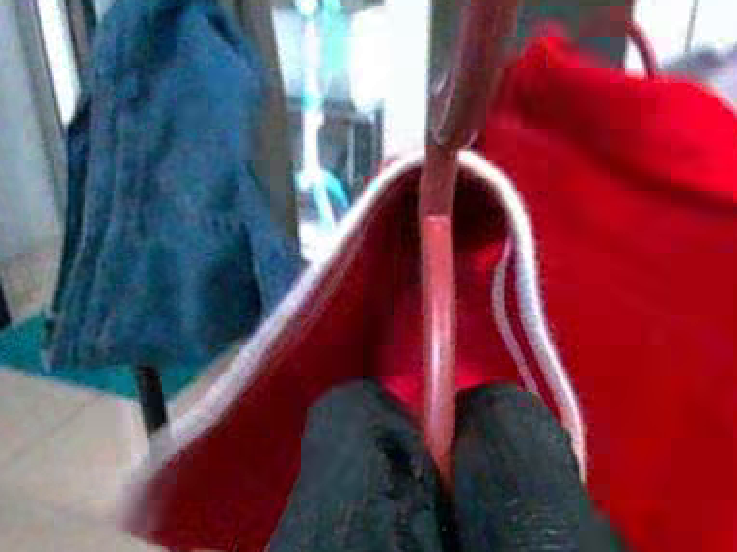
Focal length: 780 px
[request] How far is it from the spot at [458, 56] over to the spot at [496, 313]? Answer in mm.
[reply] 47
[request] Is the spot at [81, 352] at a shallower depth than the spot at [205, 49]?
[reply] Nope
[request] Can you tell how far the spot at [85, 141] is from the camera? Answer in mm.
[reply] 548
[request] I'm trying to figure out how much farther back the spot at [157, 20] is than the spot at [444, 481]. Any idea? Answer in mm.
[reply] 423
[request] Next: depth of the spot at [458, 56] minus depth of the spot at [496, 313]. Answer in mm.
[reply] -36
